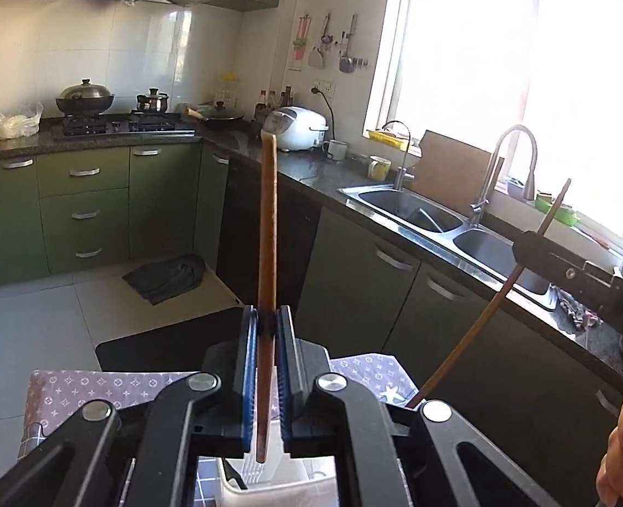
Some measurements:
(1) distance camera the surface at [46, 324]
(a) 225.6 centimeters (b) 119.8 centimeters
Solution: (b)
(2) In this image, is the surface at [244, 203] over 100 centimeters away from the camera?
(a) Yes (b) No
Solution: (a)
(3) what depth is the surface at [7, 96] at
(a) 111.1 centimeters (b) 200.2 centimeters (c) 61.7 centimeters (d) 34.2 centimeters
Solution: (a)
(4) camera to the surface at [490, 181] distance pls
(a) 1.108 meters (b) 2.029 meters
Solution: (a)
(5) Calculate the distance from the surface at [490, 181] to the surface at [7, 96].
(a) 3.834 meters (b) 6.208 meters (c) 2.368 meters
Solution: (c)
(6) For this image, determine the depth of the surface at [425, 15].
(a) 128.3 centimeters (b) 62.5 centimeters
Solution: (a)
